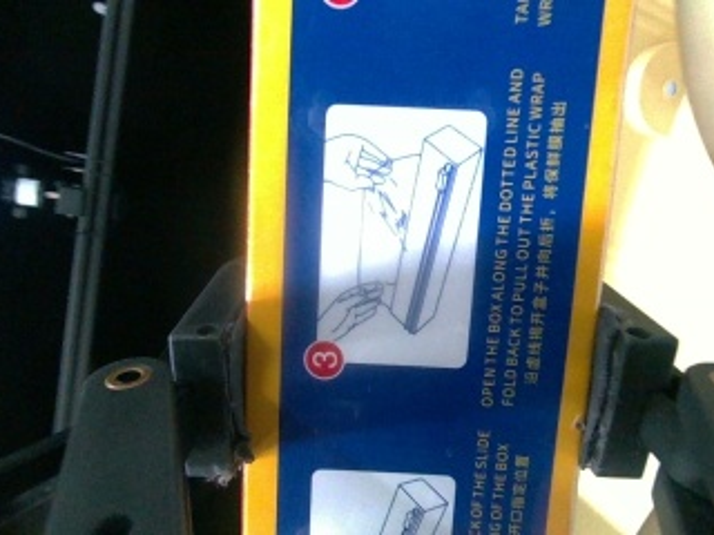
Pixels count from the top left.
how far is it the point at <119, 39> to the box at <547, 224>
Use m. 0.870
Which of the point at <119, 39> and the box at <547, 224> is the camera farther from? point at <119, 39>
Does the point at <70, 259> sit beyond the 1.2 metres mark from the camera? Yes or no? no
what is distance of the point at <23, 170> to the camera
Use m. 0.757
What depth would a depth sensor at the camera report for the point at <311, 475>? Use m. 0.084
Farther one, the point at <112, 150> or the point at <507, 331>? point at <112, 150>
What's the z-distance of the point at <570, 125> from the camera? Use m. 0.075
